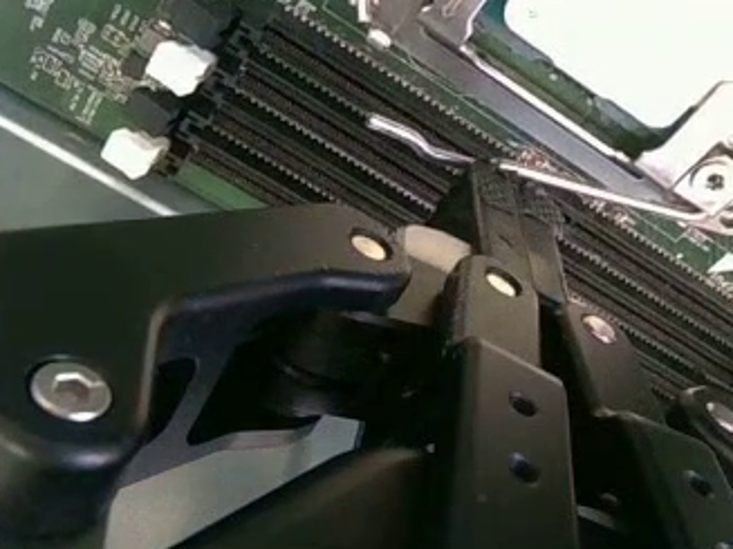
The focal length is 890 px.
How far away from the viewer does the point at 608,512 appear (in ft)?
0.309

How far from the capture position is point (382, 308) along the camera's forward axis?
10.9 cm

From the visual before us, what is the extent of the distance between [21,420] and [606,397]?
67mm

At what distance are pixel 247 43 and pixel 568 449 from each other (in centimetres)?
9.5

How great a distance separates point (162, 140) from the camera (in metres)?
0.166

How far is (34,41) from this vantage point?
172 mm

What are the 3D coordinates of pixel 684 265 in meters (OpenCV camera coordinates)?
(0.067, -0.002, 0.184)

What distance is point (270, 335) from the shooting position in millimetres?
106

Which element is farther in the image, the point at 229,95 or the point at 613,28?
the point at 229,95

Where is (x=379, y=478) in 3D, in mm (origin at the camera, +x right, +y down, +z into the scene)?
(1, 19, 83)

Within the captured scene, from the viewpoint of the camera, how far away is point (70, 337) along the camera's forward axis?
7.7 centimetres

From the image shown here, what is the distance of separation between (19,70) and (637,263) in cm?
12.9

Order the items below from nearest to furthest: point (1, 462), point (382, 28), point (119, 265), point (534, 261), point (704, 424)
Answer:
point (1, 462)
point (119, 265)
point (704, 424)
point (534, 261)
point (382, 28)

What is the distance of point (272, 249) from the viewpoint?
0.102m

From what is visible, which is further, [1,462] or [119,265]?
[119,265]

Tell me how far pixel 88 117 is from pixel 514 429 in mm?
126

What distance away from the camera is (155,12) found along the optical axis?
6.53 inches

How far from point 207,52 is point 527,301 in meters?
0.073

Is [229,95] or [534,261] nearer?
[534,261]

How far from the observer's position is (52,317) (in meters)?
0.078

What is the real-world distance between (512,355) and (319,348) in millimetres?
23

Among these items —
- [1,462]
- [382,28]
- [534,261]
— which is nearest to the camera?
[1,462]

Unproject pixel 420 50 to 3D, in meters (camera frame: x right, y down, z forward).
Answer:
(0.010, -0.040, 0.159)
